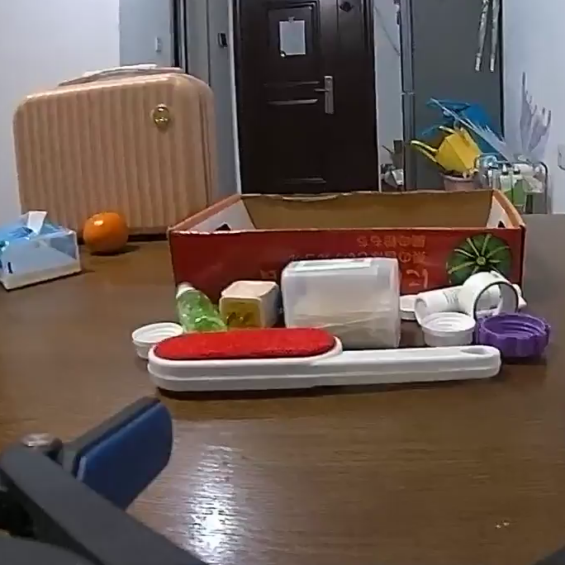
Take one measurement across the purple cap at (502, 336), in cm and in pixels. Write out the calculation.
Real size ≈ 5.4 cm
Endpoints: (475, 336), (549, 336)
Size in pixels = 549 − 475 = 74 px
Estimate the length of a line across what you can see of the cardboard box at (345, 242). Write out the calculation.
Real size ≈ 32.7 cm
Endpoints: (170, 247), (524, 238)
Size in pixels = √((524 − 170)² + (247 − 238)²) = 354 px
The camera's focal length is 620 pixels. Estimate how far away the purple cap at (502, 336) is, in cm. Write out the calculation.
Depth = focal length × real size ÷ size in pixels = 620 × 5.4 ÷ 74 = 45.2 cm
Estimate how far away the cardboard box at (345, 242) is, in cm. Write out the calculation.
Depth = focal length × real size ÷ size in pixels = 620 × 32.7 ÷ 354 = 57.3 cm
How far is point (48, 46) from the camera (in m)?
2.80
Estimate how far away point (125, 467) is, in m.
0.11
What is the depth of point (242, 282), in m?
0.52
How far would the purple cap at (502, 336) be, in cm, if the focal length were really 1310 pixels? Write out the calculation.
Depth = focal length × real size ÷ size in pixels = 1310 × 5.4 ÷ 74 = 95.6 cm
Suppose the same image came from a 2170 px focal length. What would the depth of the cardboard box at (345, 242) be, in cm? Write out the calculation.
Depth = focal length × real size ÷ size in pixels = 2170 × 32.7 ÷ 354 = 200.4 cm
